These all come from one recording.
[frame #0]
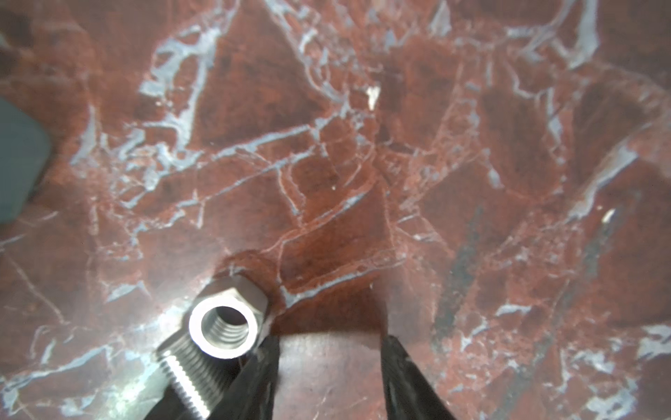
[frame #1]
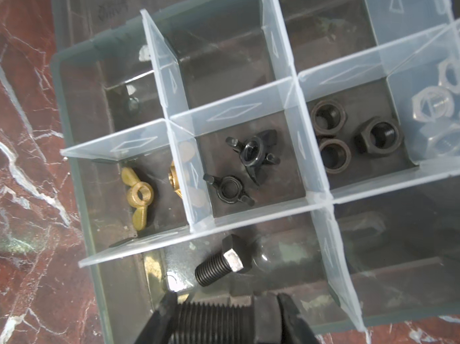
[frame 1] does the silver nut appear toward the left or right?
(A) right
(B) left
(A)
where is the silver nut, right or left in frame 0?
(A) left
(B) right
(A)
